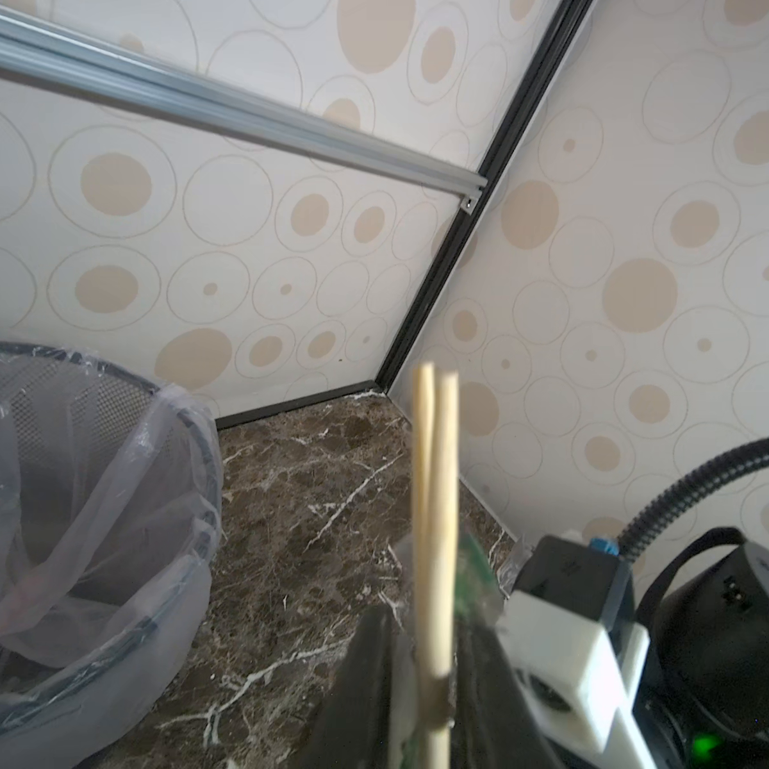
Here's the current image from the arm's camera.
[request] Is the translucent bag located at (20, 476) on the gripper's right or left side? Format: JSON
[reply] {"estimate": "left"}
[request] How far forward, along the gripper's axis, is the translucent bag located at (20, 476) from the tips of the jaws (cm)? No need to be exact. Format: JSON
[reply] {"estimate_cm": 20}
